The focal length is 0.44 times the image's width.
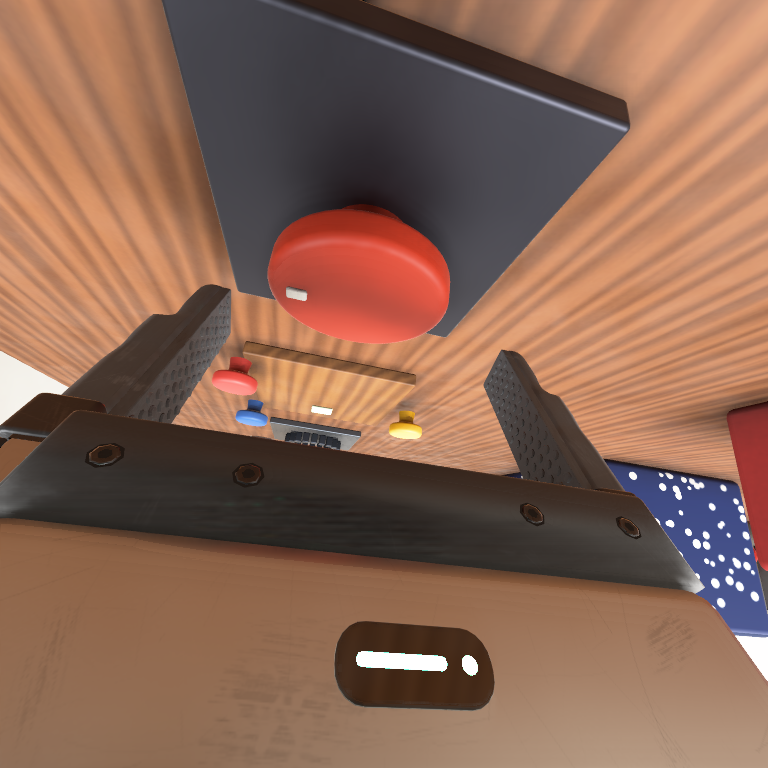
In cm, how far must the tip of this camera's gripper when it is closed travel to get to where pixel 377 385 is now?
18.1

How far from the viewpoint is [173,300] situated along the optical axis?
25.3cm

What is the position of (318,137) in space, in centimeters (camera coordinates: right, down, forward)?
(-2.1, -8.0, 11.7)

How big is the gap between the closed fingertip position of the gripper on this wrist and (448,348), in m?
0.133

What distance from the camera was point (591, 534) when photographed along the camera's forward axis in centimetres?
6.6

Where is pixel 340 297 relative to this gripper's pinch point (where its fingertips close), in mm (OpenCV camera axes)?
(-11, -16, -10)

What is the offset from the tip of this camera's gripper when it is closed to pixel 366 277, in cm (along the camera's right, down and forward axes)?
(0.0, -2.0, -2.4)

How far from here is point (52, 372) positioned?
460 millimetres

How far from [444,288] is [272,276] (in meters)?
0.064

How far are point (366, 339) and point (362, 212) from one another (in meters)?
0.066

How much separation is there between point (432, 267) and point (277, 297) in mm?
64

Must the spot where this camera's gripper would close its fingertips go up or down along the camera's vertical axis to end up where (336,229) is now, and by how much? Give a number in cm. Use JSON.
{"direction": "up", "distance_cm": 3.0}

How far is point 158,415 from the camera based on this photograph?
9.4 centimetres

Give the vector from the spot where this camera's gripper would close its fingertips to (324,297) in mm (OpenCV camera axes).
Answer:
(-17, -16, -9)

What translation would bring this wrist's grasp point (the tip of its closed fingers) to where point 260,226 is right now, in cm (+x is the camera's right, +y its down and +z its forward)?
(-4.8, -5.1, 0.6)

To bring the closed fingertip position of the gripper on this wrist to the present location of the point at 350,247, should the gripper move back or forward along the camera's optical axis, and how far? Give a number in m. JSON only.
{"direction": "back", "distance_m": 0.037}

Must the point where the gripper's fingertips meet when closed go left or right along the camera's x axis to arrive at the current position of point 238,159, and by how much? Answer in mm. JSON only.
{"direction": "left", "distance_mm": 46}

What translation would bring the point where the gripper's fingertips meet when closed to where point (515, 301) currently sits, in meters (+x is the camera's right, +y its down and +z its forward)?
(0.082, -0.030, 0.057)

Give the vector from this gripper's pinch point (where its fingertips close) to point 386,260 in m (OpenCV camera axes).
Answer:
(0.007, -0.022, -0.034)

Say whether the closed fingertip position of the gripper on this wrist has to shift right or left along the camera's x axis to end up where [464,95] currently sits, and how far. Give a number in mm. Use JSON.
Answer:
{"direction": "right", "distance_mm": 28}
